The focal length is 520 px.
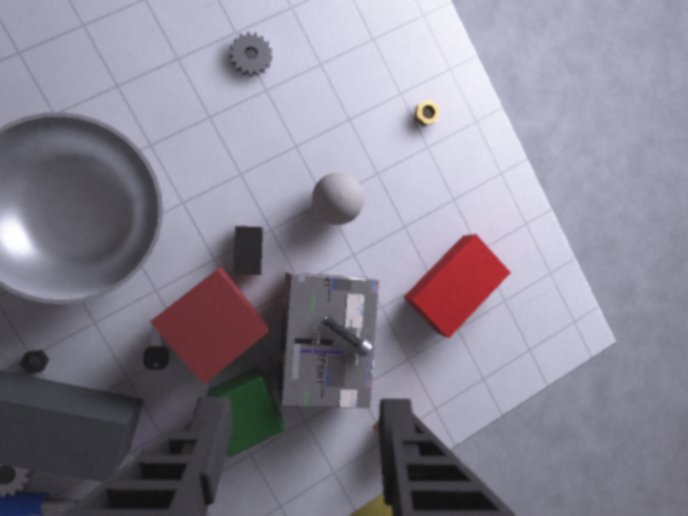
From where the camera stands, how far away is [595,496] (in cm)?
128.2

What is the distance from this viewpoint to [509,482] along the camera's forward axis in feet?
4.070

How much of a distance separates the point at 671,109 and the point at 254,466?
4.504 feet

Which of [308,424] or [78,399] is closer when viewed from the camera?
[78,399]

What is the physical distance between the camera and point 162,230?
42.4cm

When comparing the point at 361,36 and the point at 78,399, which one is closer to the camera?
the point at 78,399

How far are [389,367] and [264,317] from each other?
11.7 cm

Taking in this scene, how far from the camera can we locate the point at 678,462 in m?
1.324

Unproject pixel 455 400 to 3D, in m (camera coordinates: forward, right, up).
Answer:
(0.469, 0.100, -0.128)

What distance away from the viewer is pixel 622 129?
1290mm

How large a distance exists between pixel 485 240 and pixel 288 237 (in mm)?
177

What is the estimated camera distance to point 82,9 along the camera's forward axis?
412 mm

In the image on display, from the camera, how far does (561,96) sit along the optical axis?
1.259m

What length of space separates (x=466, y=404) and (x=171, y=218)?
0.302 metres

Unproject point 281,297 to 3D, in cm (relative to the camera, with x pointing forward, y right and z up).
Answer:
(44.1, -5.2, -3.3)

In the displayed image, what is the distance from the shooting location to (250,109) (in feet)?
1.429
